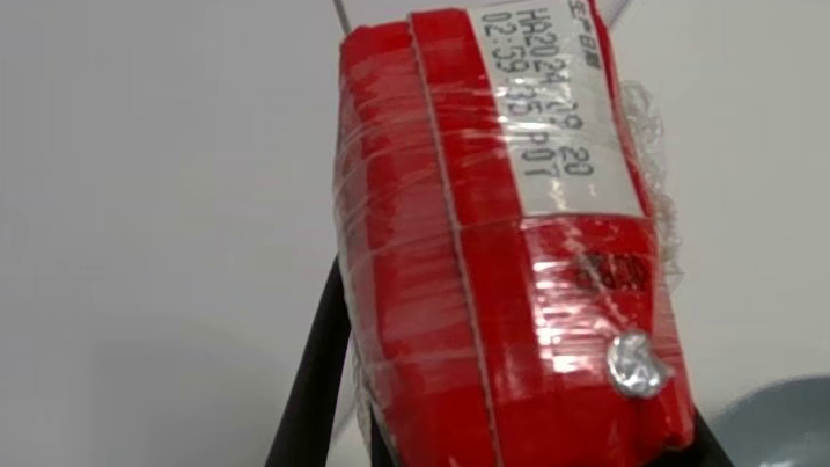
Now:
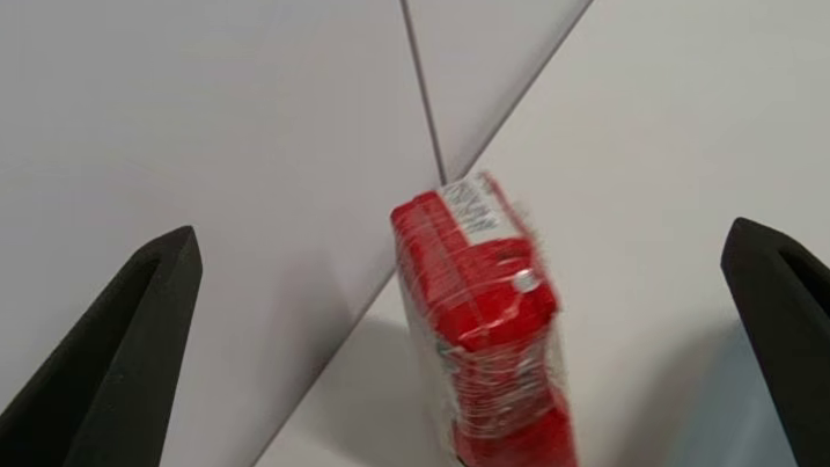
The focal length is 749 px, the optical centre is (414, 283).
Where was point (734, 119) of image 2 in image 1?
[737, 189]
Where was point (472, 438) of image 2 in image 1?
moved
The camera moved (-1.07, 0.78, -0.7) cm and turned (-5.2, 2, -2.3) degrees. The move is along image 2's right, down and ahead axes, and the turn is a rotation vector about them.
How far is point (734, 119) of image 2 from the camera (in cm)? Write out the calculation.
Match in image 1: (737, 189)
Lens distortion: small
Without the rotation = (737, 189) rotated by (5.2, -2, 2.3) degrees = (716, 133)
Parallax in x = 716 − 734 = -18 px
Pixels from centre = 716 − 414 = 302 px
Depth = (focal length × move right − pixels from centre × move ahead) / parallax = (749 × (-1.07) − 302 × (-0.7)) / (-18) = (-801.43 − (-211.4)) / (-18) = -590.03 / (-18) = 32.8 cm
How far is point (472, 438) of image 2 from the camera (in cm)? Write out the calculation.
Match in image 1: it moved, so can't triangulate
Depth by eye ≈ 19.8 cm
